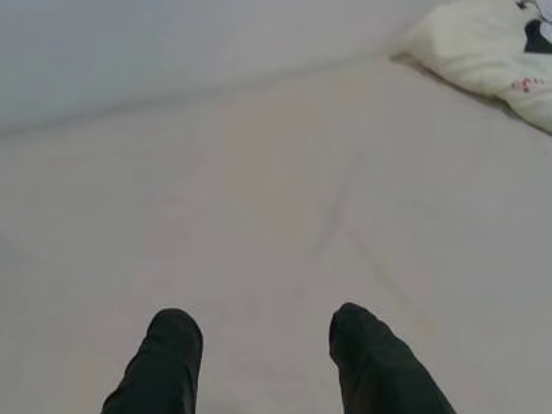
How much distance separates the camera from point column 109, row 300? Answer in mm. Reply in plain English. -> The range from the camera to point column 109, row 300 is 543 mm.
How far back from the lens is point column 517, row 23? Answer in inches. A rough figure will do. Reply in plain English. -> Point column 517, row 23 lies at roughly 38 in from the camera.
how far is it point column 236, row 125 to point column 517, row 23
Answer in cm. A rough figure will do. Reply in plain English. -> The direct distance between point column 236, row 125 and point column 517, row 23 works out to 51 cm.
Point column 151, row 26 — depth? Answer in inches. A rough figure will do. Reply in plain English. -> The estimated depth of point column 151, row 26 from the camera is 32 in.
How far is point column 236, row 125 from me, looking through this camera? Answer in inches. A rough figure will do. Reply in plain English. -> Along the camera's viewing axis, point column 236, row 125 is 33 in out.
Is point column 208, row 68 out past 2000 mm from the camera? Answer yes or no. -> No
